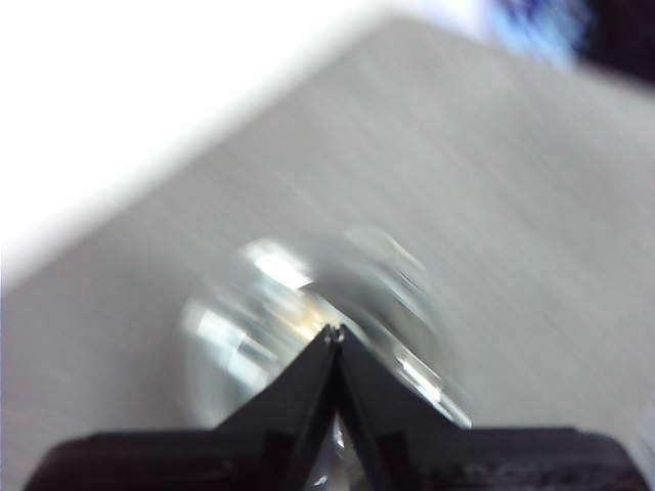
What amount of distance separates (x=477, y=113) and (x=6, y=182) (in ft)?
2.40

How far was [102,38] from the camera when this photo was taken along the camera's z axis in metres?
0.64

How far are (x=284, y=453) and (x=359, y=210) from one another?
64.2 centimetres

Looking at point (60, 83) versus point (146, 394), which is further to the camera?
point (60, 83)

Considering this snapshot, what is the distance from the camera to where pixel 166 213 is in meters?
0.72

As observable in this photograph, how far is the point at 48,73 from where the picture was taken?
0.61 m

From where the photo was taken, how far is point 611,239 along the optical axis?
63.9cm

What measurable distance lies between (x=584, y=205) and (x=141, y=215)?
0.66 m

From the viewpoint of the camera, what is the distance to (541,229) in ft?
2.15

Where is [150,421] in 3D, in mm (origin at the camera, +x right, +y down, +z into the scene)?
(-211, 202, 535)

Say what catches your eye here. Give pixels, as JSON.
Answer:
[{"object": "lid", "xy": [308, 318]}]

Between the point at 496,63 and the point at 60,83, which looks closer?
the point at 60,83

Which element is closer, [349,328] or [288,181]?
[349,328]

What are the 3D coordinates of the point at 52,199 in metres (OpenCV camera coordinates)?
(-0.429, -0.070, 0.710)

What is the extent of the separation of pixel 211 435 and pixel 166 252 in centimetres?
66.1

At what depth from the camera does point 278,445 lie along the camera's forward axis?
0.209ft

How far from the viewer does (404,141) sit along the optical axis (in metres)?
0.78

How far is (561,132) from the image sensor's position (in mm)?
764
